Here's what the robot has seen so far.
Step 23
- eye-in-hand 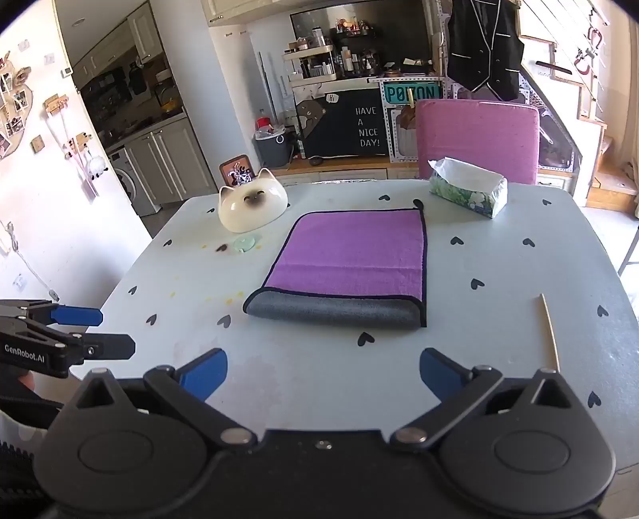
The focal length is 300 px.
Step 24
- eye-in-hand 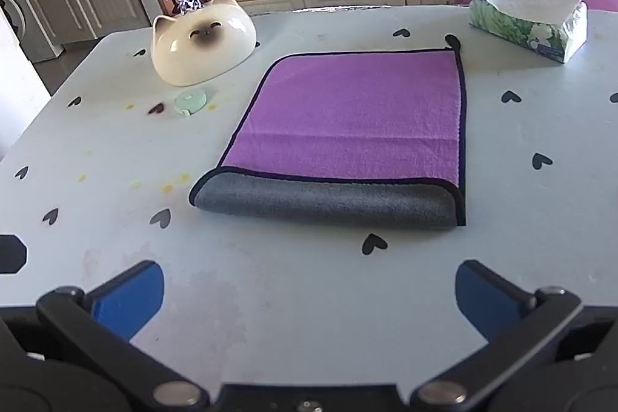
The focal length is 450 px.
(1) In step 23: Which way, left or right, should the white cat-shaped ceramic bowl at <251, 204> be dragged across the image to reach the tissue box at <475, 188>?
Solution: right
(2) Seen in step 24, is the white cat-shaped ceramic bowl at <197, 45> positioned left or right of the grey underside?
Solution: left
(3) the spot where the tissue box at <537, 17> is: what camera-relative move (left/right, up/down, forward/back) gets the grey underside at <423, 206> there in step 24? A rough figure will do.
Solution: 203 millimetres right; 241 millimetres up; 116 millimetres forward
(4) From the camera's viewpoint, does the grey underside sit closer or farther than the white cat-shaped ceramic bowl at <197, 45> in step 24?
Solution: closer
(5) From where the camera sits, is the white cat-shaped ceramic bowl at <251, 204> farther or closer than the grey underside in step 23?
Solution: farther
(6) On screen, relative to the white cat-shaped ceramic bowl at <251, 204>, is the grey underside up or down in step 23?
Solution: down
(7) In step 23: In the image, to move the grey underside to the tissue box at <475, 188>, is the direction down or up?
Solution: up
